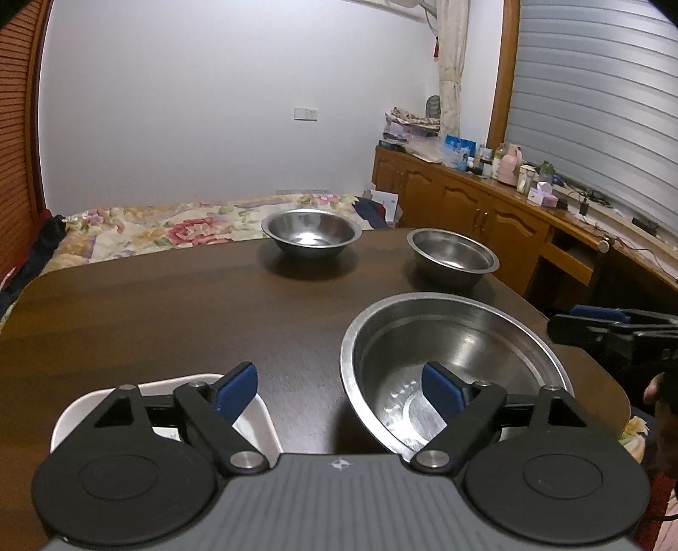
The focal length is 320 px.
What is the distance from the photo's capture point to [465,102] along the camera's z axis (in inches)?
68.94

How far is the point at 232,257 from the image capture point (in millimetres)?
382

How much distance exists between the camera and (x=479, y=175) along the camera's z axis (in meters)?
1.586

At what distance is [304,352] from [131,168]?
6.530 feet

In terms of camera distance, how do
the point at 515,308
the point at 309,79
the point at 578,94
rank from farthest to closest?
the point at 309,79
the point at 578,94
the point at 515,308

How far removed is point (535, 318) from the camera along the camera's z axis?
1.146 ft

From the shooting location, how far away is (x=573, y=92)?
108.5cm

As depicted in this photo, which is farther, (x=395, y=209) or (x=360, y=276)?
(x=395, y=209)

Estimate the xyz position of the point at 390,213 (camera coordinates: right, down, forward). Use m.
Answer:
(0.316, -0.543, 2.064)

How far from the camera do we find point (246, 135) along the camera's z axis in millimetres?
1771

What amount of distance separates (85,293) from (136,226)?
0.948 m

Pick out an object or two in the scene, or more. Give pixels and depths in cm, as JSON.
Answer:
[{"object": "white plate", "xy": [254, 428], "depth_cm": 18.3}, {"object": "flowered cover", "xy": [170, 228], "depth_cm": 104.1}, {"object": "dark wooden table", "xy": [170, 305], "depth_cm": 28.6}, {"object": "large steel bowl", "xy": [457, 338], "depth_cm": 25.2}]

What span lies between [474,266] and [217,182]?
188.5 centimetres

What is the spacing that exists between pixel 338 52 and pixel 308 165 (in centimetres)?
85.6

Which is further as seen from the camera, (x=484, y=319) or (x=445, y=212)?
(x=445, y=212)

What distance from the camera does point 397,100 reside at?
6.608 ft

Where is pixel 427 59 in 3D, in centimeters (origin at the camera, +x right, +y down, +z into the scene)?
(65.1, -181.1, 188.0)

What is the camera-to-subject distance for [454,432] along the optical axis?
6.9 centimetres
